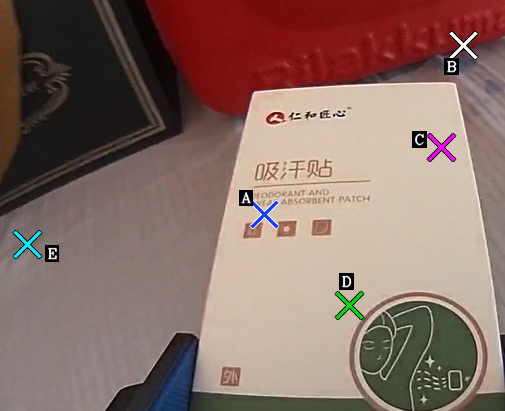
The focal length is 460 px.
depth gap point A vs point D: 1 inch.
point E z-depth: 13 inches.
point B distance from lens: 12 inches.
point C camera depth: 5 inches.
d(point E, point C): 12 inches.
